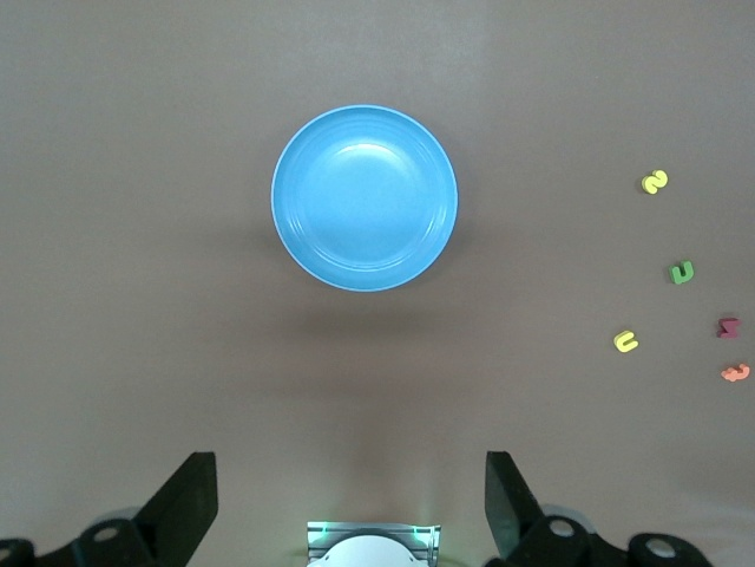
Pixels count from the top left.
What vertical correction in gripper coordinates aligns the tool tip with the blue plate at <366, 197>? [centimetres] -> 13.1 up
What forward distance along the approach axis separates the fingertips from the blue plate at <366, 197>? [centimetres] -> 35.0
